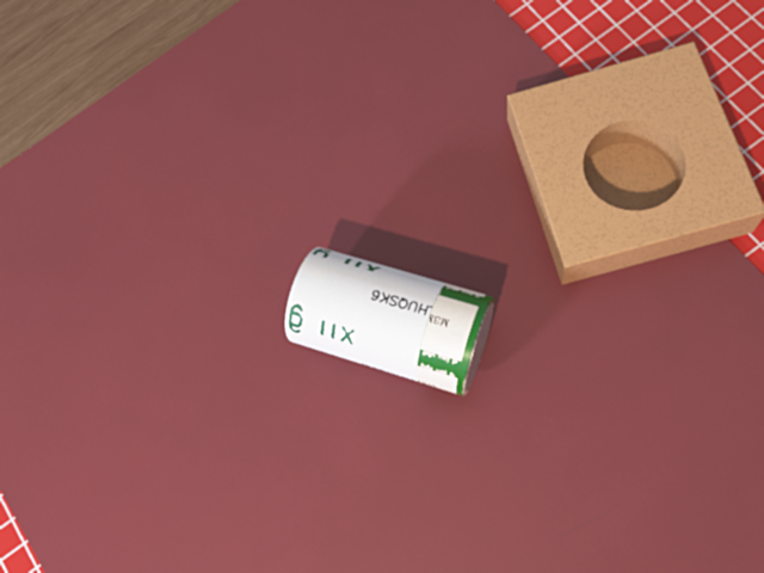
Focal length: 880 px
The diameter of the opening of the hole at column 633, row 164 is 3.3 centimeters.
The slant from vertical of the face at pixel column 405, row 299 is 75 deg.
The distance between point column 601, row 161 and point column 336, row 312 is 11.2 centimeters.
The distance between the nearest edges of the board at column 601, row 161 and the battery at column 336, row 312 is 2.5 centimeters.
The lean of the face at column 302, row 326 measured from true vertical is 38 deg.
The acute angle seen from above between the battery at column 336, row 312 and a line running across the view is 19 deg.
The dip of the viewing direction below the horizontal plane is 70 deg.
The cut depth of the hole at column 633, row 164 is 1.7 centimeters.
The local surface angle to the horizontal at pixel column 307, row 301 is 20 deg.
